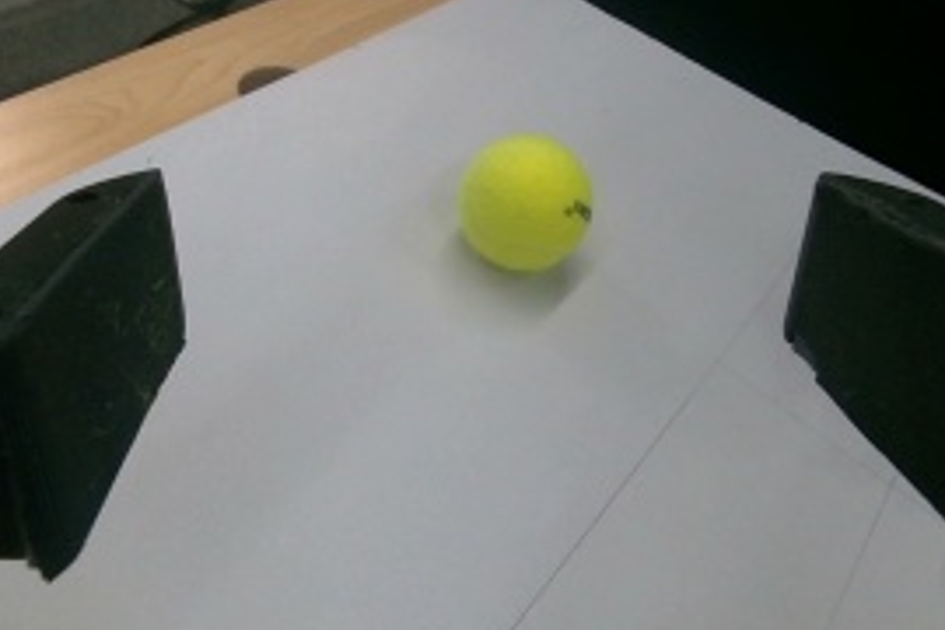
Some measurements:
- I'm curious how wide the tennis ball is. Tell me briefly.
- The tennis ball: about 6.1 cm.
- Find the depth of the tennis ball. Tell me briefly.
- It's roughly 34.9 cm from the lens.
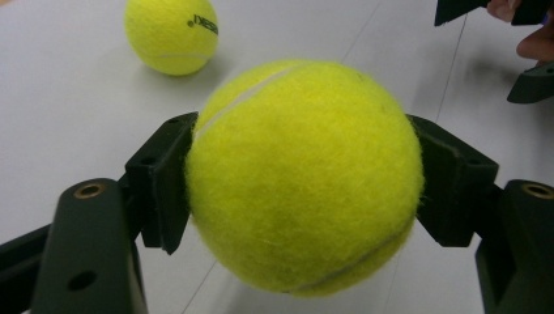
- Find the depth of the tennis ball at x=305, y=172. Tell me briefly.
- It's roughly 7.1 cm from the lens.
